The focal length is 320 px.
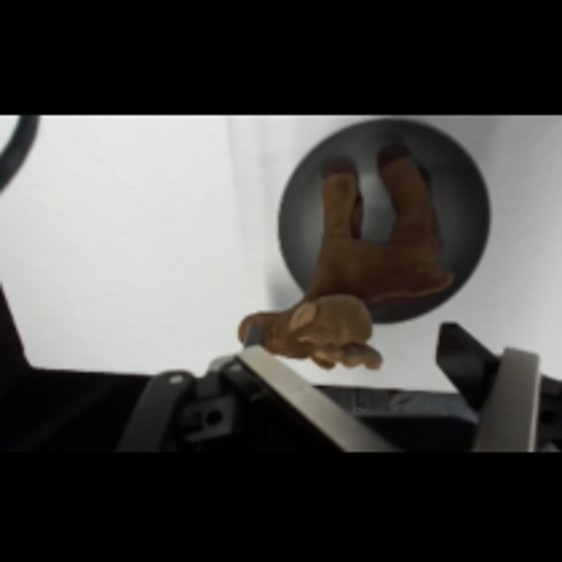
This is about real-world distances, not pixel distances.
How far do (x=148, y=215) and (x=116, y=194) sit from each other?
4.7 cm

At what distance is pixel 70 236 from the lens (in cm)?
43.3

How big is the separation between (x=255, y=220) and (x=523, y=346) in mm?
309

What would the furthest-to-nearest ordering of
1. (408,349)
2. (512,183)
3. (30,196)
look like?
1. (30,196)
2. (408,349)
3. (512,183)

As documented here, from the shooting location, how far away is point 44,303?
0.482 metres

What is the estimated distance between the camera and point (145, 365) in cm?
46.9

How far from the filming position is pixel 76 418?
1.797 ft

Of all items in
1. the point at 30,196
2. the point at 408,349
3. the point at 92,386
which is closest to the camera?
the point at 408,349

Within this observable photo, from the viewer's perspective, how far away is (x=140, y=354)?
1.525 ft

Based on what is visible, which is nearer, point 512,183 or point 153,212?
point 512,183

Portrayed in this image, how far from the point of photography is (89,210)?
41.2cm

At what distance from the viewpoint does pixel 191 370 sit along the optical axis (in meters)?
0.451

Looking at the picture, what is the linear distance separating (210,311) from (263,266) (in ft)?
0.320

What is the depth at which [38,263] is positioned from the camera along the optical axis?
0.461 m

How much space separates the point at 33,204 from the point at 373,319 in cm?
45.2

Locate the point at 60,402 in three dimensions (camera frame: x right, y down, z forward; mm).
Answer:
(-368, 204, 544)

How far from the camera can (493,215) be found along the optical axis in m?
0.298

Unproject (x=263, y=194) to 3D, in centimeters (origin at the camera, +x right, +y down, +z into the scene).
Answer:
(-1.8, -9.3, 34.9)

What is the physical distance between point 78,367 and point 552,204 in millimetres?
630

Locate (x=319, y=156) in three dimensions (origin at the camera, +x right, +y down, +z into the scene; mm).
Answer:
(34, -107, 281)

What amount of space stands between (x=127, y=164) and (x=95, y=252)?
0.422ft

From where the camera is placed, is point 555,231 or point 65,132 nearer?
point 555,231

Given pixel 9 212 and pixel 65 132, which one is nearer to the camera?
pixel 65 132
